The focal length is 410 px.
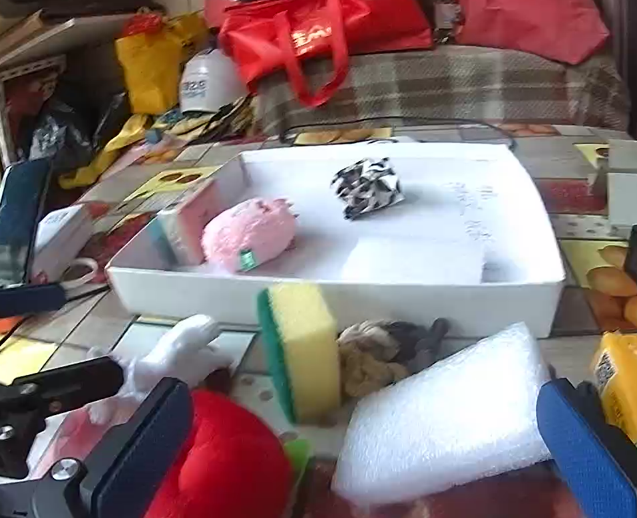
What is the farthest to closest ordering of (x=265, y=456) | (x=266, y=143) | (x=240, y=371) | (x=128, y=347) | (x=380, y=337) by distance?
1. (x=266, y=143)
2. (x=128, y=347)
3. (x=240, y=371)
4. (x=380, y=337)
5. (x=265, y=456)

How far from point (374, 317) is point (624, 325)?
157mm

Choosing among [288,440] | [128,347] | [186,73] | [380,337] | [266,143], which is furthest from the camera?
[186,73]

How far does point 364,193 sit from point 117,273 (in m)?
0.21

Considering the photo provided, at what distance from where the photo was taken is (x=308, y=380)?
6.79 inches

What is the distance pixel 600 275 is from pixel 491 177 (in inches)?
6.95

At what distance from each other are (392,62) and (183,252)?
1.807 ft

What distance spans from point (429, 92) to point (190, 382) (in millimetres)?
660

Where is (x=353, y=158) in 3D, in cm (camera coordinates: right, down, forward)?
(3.6, -10.8, 43.1)

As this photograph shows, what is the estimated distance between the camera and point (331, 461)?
16.8 cm

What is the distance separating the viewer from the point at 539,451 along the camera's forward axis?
10.9 cm

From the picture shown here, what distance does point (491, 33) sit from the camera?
609mm

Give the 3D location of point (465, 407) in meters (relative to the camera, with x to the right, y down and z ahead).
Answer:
(0.052, 0.054, 0.134)

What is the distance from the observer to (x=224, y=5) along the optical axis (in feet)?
2.57

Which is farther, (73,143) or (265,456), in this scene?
(73,143)

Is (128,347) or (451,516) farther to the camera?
(128,347)

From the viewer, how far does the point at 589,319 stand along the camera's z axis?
211 millimetres

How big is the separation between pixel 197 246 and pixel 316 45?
0.51m

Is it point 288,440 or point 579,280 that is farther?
point 579,280

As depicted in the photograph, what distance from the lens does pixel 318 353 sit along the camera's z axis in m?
0.17

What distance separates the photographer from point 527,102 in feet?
2.01

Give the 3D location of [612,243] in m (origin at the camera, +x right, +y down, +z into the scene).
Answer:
(0.241, -0.013, 0.277)

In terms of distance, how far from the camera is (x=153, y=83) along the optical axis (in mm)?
883
